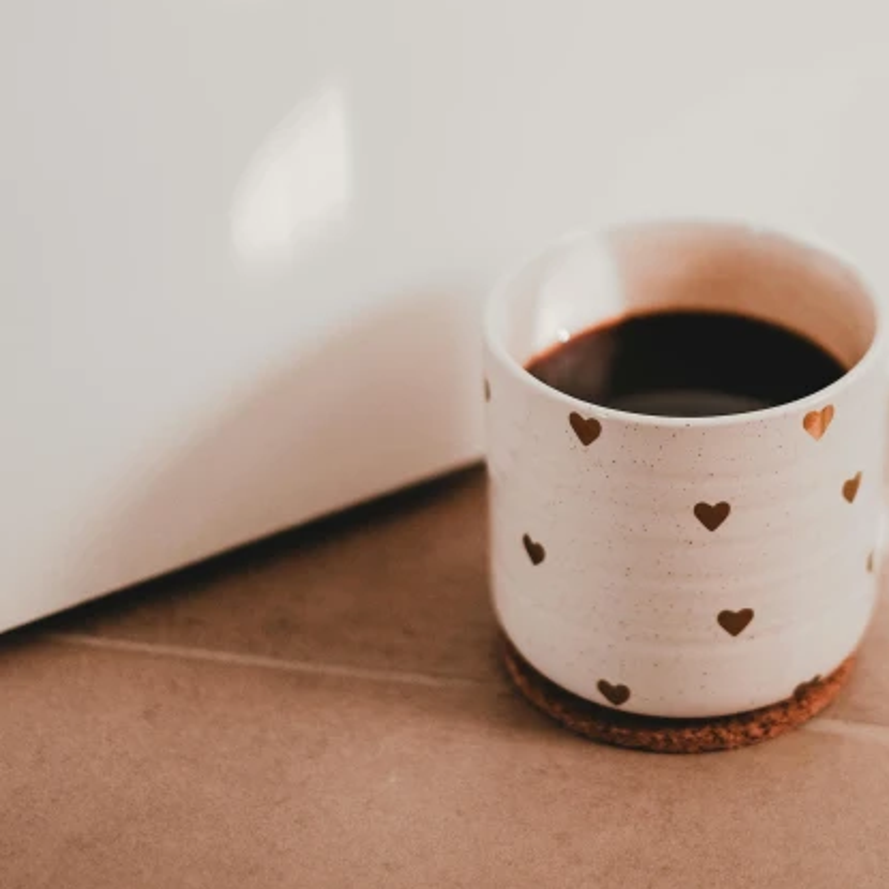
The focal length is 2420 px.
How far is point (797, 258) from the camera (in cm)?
55.5
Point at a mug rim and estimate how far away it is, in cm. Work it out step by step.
Pixel: (684, 223)
Edge pixels: (483, 322), (885, 313)
Span in the image = sqrt((885 - 483)^2 + (322 - 313)^2) = 402 px
Real span ≈ 8.9 cm
Distance from the camera = focal length * real span / span in the image = 2420 * 8.9 / 402 = 53.6 cm
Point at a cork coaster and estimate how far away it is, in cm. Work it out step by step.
Pixel: (660, 725)
Edge pixels: (519, 690), (823, 707)
Span in the image = sqrt((823 - 519)^2 + (707 - 690)^2) = 304 px
Real span ≈ 6.5 cm
Distance from the camera = focal length * real span / span in the image = 2420 * 6.5 / 304 = 51.7 cm
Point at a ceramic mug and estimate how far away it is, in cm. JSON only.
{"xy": [725, 491], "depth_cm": 49.3}
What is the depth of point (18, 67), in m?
0.50
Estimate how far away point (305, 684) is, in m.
0.54
